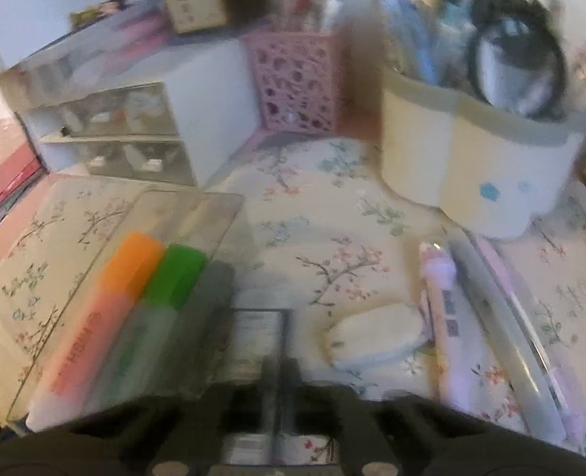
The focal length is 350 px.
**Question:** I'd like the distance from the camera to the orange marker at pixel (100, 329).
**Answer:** 14 cm.

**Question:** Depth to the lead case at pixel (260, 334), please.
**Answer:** 18 cm.

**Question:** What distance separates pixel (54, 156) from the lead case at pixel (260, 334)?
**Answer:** 32 cm.

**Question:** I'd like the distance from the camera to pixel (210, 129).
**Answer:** 26 cm.

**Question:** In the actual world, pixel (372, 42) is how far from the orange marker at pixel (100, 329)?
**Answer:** 30 cm.

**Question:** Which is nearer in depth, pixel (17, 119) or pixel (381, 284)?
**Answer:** Pixel (381, 284).

